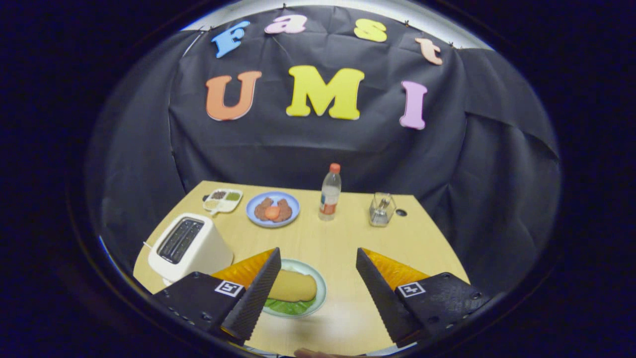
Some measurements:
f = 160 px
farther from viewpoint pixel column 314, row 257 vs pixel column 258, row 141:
Pixel column 258, row 141.
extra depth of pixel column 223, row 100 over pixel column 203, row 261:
386 mm.
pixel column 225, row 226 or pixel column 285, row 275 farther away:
Pixel column 225, row 226.
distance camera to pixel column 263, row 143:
749 mm.
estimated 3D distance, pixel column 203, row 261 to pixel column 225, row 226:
271 mm.
